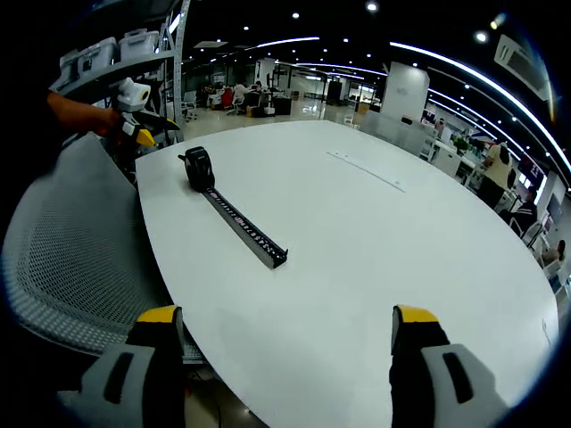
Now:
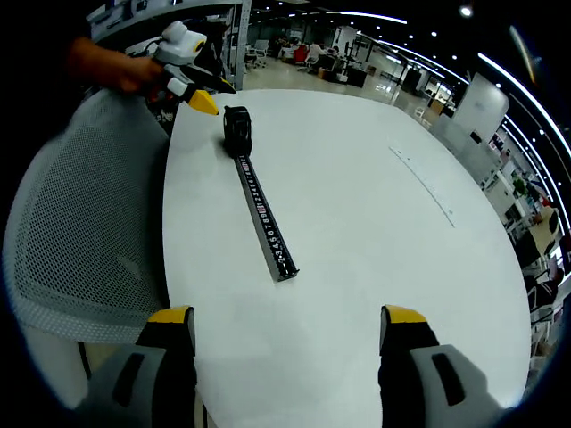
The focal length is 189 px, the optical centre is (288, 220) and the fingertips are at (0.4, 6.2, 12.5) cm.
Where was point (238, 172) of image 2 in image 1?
[209, 201]
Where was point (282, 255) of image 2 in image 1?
[269, 246]
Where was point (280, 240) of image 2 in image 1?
[263, 236]
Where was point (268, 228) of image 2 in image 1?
[250, 231]
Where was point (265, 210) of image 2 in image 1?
[242, 220]
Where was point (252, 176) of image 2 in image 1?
[223, 200]
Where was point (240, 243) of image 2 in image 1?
[230, 250]
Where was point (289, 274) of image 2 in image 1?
[280, 257]
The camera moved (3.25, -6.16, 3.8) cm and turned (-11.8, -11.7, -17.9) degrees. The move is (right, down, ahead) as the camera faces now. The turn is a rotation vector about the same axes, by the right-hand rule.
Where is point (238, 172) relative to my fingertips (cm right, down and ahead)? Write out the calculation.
Same point in image 1: (209, 201)
Lens distortion: small
With the camera's turn undone = (209, 201) rotated by (11.8, 11.7, 17.9) degrees = (263, 145)
Parallax in y = 145 - 172 = -27 px
Pixels from centre = 145 - 220 = -75 px
Depth = (focal length * move down - pixels from centre * move ahead) / parallax = (189 * (-6.16) - (-75) * 3.8) / (-27) = (-1164.24 - (-285)) / (-27) = -879.24 / (-27) = 32.6 cm
Right of the camera ≈ -9.1 cm
Down from the camera ≈ -8.7 cm
From the fingertips = (right, down, depth) - fingertips = (-9.1, -8.7, 32.6) - (0.4, 6.2, 12.5) = (-9.5, -14.9, 20.1) cm
Between the fingers? no
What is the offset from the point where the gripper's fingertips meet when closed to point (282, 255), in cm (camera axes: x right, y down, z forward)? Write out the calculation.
Same point in image 1: (269, 246)
Lens distortion: small
With the camera's turn undone = (269, 246) rotated by (11.8, 11.7, 17.9) degrees = (306, 206)
Parallax in y = 206 - 255 = -49 px
Pixels from centre = 206 - 220 = -14 px
Depth = (focal length * move down - pixels from centre * move ahead) / parallax = (189 * (-6.16) - (-14) * 3.8) / (-49) = (-1164.24 - (-53.2)) / (-49) = -1111.04 / (-49) = 22.7 cm
Right of the camera = (x - centre x) * depth / focal length = (282 - 288) * 22.7 / 189 = -0.7 cm
Down from the camera = (y - centre y) * depth / focal length = (255 - 220) * 22.7 / 189 = 4.2 cm
From the fingertips = (right, down, depth) - fingertips = (-0.7, 4.2, 22.7) - (0.4, 6.2, 12.5) = (-1.1, -2.0, 10.2) cm
Between the fingers? no
